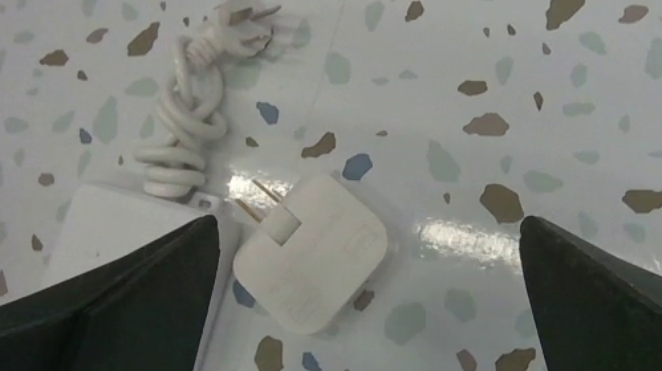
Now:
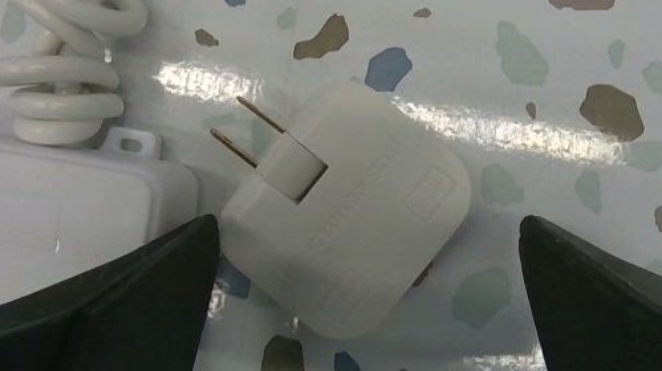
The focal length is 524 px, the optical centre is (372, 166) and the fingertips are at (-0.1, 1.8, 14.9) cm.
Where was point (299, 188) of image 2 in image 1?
[283, 236]
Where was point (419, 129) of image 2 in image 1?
[359, 202]
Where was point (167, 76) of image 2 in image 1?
[231, 164]
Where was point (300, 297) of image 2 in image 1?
[278, 306]
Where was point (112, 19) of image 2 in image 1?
[206, 129]
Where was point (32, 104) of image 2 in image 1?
[155, 172]
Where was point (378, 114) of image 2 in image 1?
[334, 191]
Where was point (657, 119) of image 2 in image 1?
[532, 209]
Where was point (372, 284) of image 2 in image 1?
[321, 300]
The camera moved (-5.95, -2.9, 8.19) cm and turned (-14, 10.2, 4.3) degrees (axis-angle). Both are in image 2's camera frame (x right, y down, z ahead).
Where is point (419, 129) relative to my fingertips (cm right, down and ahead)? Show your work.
In image 1: (359, 202)
Lens distortion: small
With the camera's turn undone = (359, 202) rotated by (14, -10.2, -4.3) degrees = (261, 77)
Shift in x = 261 - 419 = -158 px
Pixels from centre = 261 - 372 = -111 px
Depth = (focal length * move right - pixels from centre * move ahead) / shift = (524 * (-5.95) - (-111) * 8.19) / (-158) = (-3117.8 - (-909.09)) / (-158) = -2208.71 / (-158) = 14.0 cm
Right of the camera = (x - centre x) * depth / focal length = (419 - 372) * 14.0 / 524 = 1.3 cm
Down from the camera = (y - centre y) * depth / focal length = (129 - 166) * 14.0 / 524 = -1.0 cm
Offset = (right, down, depth) - fingertips = (1.3, -1.0, 14.0) - (-0.1, 1.8, 14.9) = (1.4, -2.8, -0.9) cm
Between the fingers? no
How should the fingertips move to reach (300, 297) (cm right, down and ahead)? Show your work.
In image 1: (278, 306)
Lens distortion: small
With the camera's turn undone = (278, 306) rotated by (14, -10.2, -4.3) degrees = (189, 188)
Shift in x = 189 - 300 = -111 px
Pixels from centre = 189 - 372 = -183 px
Depth = (focal length * move right - pixels from centre * move ahead) / shift = (524 * (-5.95) - (-183) * 8.19) / (-111) = (-3117.8 - (-1498.77)) / (-111) = -1619.03 / (-111) = 14.6 cm
Right of the camera = (x - centre x) * depth / focal length = (300 - 372) * 14.6 / 524 = -2.0 cm
Down from the camera = (y - centre y) * depth / focal length = (297 - 166) * 14.6 / 524 = 3.6 cm
Offset = (right, down, depth) - fingertips = (-2.0, 3.6, 14.6) - (-0.1, 1.8, 14.9) = (-1.9, 1.8, -0.3) cm
Between the fingers? yes
